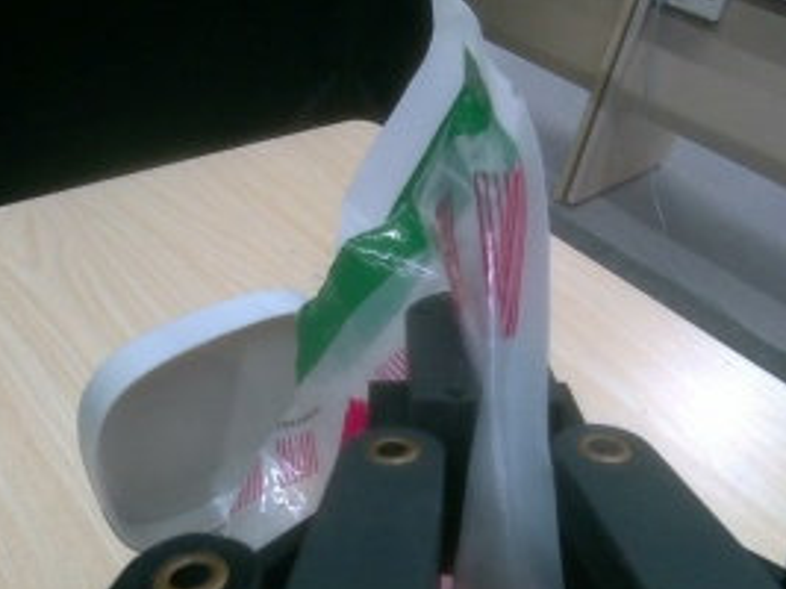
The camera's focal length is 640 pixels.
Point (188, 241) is 0 cm above the tabletop.
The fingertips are 21 cm off the tabletop.
